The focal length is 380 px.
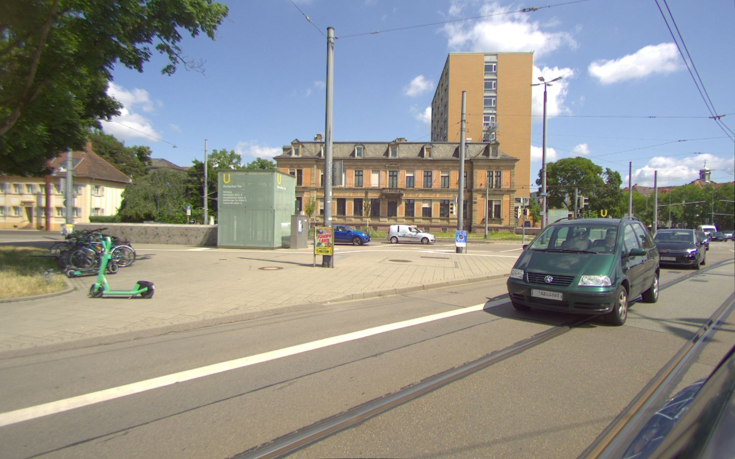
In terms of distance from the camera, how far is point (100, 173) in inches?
2294

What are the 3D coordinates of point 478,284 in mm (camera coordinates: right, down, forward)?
(3180, 1550, 10405)

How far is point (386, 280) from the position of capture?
32.4ft

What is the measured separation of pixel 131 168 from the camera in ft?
257

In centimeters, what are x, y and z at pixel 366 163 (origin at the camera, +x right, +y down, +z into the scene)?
(63, -893, 5736)

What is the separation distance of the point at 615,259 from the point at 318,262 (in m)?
9.19

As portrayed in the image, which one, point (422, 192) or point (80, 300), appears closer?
point (80, 300)

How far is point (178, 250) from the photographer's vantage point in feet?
64.1

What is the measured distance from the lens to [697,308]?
727 cm

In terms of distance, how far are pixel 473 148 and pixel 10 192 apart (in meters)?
68.4

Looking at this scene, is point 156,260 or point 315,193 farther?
point 315,193

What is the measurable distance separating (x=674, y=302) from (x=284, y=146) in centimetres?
5813

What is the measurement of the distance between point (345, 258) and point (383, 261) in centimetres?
170

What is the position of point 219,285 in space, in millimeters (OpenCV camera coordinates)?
(-3302, 1334, 8778)

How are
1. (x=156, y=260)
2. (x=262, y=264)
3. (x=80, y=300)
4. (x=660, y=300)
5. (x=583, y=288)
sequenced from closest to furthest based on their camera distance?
(x=583, y=288)
(x=80, y=300)
(x=660, y=300)
(x=262, y=264)
(x=156, y=260)

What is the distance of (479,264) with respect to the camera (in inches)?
555

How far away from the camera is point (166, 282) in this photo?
29.6 feet

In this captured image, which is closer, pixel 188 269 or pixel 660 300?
pixel 660 300

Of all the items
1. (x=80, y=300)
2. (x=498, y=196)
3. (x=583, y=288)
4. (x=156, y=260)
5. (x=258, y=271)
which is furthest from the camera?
(x=498, y=196)

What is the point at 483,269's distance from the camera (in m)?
12.6

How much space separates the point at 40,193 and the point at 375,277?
65221 millimetres

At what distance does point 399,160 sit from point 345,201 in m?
10.0

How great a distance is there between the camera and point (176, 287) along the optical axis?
27.3ft
